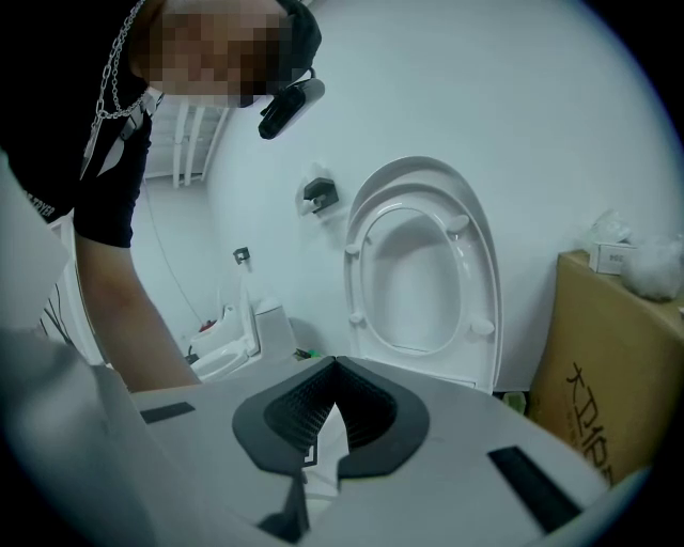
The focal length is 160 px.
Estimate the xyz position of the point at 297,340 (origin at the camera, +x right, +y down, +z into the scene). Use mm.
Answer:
(-348, 522, 1251)

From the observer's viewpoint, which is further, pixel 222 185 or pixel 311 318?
pixel 222 185

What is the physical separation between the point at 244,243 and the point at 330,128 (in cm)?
122.1

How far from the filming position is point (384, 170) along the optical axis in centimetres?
37.0

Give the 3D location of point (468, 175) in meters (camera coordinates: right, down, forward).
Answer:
(0.383, -0.301, 0.362)

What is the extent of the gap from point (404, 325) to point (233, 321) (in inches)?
66.70

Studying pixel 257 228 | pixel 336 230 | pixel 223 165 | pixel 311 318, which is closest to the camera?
pixel 336 230

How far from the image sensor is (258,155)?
909 mm

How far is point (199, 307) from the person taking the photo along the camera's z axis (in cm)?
173.7

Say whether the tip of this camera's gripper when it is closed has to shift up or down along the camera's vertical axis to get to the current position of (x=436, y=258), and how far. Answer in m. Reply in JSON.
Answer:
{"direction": "up", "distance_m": 0.095}

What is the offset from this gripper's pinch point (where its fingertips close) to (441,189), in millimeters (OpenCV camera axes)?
(193, -212, 141)

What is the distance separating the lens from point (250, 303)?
809 millimetres

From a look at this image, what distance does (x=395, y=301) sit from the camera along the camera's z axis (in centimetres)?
41.4

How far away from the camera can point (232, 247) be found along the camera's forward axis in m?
1.603

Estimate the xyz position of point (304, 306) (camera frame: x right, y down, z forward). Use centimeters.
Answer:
(-23.8, 19.5, 103.9)

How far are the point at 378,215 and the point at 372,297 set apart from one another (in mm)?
215

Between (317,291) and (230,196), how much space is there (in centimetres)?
138.1

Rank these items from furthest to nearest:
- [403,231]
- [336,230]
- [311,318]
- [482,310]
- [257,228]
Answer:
[257,228] → [311,318] → [336,230] → [403,231] → [482,310]

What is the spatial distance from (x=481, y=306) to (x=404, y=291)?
0.605 ft

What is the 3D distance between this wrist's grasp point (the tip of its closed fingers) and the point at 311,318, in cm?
96.9

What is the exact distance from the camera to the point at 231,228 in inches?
58.80

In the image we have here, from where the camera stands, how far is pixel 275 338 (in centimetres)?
83.4

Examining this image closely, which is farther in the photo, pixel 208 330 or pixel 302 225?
pixel 208 330

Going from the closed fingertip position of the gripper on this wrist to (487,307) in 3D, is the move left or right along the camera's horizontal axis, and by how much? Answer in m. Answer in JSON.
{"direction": "right", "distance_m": 0.277}

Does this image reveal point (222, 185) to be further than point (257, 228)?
Yes

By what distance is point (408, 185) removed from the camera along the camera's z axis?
28.8 centimetres

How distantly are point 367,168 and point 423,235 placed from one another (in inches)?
15.07
